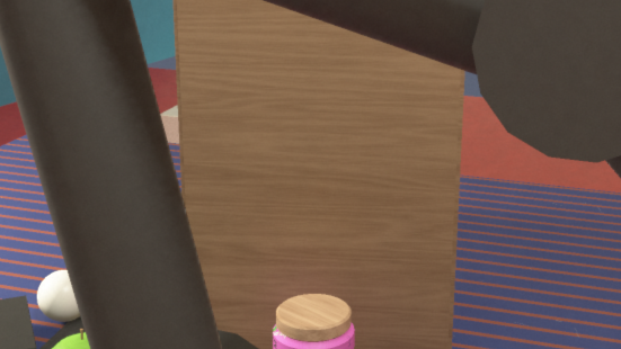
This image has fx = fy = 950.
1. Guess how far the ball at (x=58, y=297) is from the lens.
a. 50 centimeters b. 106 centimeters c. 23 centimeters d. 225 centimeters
b
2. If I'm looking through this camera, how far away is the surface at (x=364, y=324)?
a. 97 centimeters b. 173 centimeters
a
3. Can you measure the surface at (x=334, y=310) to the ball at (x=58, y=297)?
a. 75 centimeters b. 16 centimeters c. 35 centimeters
c
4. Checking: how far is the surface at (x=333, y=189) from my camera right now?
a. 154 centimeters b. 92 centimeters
b
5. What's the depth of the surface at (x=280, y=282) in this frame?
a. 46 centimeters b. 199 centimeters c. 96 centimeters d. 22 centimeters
c
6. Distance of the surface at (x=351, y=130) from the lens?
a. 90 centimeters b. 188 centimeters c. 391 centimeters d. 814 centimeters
a
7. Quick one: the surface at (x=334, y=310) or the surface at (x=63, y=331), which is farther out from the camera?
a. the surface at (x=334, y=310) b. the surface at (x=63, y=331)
b
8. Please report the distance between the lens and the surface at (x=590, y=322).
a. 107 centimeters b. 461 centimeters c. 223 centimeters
a
